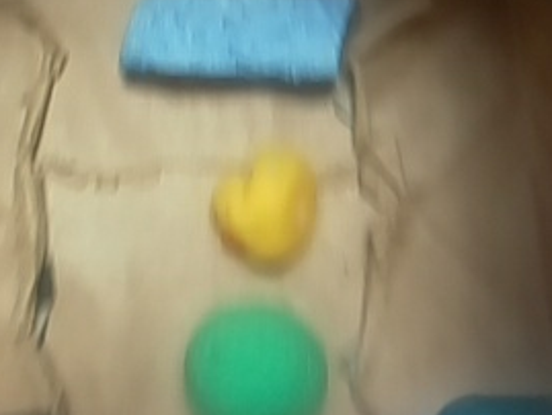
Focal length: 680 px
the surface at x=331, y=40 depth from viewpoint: 20.7 centimetres
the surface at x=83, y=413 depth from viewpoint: 20.5 centimetres
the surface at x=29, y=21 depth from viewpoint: 21.6 centimetres
